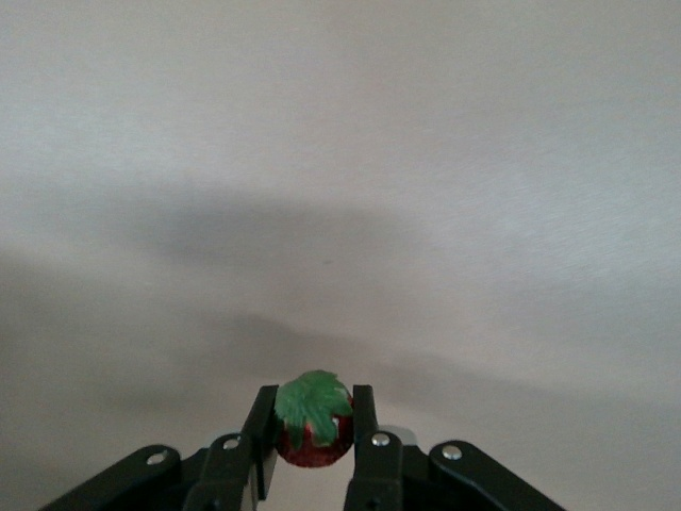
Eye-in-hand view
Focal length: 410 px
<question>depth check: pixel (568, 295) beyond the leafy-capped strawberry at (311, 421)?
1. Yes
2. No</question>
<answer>1. Yes</answer>
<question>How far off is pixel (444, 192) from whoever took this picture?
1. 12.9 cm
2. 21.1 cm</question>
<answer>2. 21.1 cm</answer>
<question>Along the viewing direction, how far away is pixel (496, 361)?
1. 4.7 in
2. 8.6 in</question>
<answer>2. 8.6 in</answer>
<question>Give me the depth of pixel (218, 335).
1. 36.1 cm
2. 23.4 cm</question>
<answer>2. 23.4 cm</answer>
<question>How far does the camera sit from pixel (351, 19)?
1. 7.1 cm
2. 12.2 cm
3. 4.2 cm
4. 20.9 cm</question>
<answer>4. 20.9 cm</answer>
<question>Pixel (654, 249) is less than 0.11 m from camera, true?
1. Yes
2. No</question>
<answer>2. No</answer>
